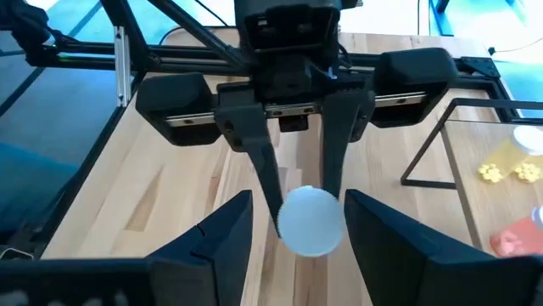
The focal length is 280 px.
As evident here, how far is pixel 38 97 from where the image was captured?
153.7cm

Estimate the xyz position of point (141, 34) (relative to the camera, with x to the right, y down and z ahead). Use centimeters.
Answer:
(-27.5, -23.9, 55.1)

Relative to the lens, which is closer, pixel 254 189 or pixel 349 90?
pixel 349 90

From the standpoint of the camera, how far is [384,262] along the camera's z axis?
75mm

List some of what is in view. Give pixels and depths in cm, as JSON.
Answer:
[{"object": "white cap", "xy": [309, 223], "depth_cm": 13.1}]

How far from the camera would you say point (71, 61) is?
0.618 meters

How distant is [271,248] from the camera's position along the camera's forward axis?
386 mm

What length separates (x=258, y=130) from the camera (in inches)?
6.68

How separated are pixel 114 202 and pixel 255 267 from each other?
24.8cm

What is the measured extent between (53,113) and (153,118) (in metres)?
1.699

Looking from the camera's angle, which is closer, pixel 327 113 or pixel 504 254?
pixel 327 113

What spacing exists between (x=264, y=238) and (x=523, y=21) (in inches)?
111.89

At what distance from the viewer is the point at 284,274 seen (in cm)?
36.6

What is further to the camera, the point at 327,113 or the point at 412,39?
the point at 412,39

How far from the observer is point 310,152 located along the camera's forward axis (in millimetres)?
477

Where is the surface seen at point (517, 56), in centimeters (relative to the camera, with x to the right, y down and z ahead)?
(167.2, -67.0, 189.5)

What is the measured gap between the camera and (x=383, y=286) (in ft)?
0.251

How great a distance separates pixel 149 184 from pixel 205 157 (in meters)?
0.099
